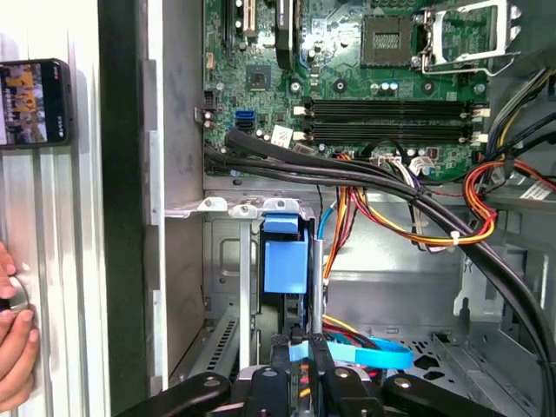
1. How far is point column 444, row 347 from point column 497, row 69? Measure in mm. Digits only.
242
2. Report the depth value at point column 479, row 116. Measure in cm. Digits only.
28
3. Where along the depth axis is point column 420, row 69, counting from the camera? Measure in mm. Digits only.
294
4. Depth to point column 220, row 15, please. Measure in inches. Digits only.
12
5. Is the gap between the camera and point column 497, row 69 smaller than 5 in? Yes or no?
No.
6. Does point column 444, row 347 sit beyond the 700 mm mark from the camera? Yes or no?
No.
